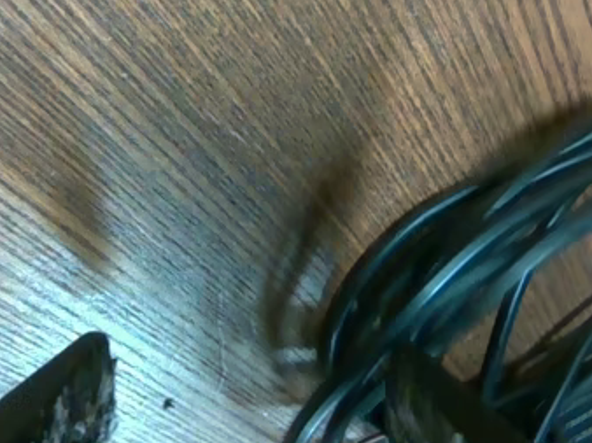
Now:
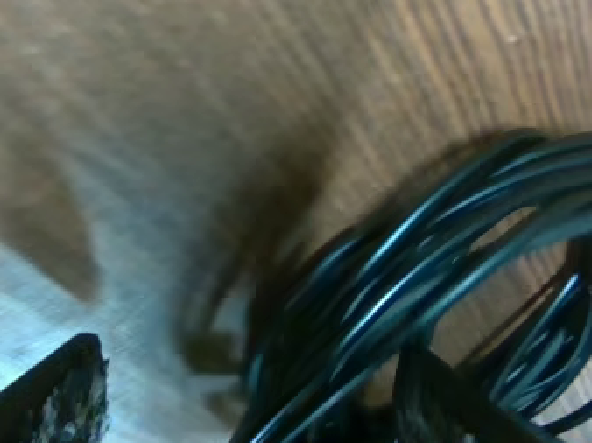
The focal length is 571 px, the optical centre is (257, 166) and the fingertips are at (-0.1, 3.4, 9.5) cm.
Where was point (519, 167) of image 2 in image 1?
out of view
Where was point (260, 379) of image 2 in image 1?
[335, 354]
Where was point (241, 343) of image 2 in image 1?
[319, 319]
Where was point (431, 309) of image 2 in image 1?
[497, 289]
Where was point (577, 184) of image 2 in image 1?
out of view
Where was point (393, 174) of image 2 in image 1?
[484, 159]
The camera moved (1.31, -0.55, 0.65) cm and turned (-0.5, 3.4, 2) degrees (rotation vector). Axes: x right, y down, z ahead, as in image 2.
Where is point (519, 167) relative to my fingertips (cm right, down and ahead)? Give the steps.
Match in image 1: out of view, so can't triangulate
Estimated depth ≈ 11.5 cm
Right of the camera = (x − centre x) × depth / focal length = (519 − 257) × 11.5 / 571 = 5.3 cm
Down from the camera = (y − centre y) × depth / focal length = (167 − 166) × 11.5 / 571 = 0.0 cm
Offset = (right, down, depth) − fingertips = (5.3, 0.0, 11.5) − (-0.1, 3.4, 9.5) = (5.4, -3.4, 2.0) cm
If I closed now, would that point be between the fingertips? no
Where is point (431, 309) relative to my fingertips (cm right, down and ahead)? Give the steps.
Match in image 1: (497, 289)
Lens distortion: small
With the camera's turn undone = (497, 289) rotated by (0.5, -3.4, -2) degrees = (462, 273)
Disparity in y = 273 − 309 = -36 px
Pixels from centre = 273 − 166 = 107 px
Depth = (focal length × move down − pixels from centre × move ahead) / disparity = (571 × (-0.55) − 107 × 0.65) / (-36) = (-314.05 − 69.55) / (-36) = -383.6 / (-36) = 10.7 cm
Right of the camera = (x − centre x) × depth / focal length = (431 − 257) × 10.7 / 571 = 3.3 cm
Down from the camera = (y − centre y) × depth / focal length = (309 − 166) × 10.7 / 571 = 2.7 cm
Offset = (right, down, depth) − fingertips = (3.3, 2.7, 10.7) − (-0.1, 3.4, 9.5) = (3.4, -0.7, 1.2) cm
If I closed now, would that point be between the fingertips? maybe
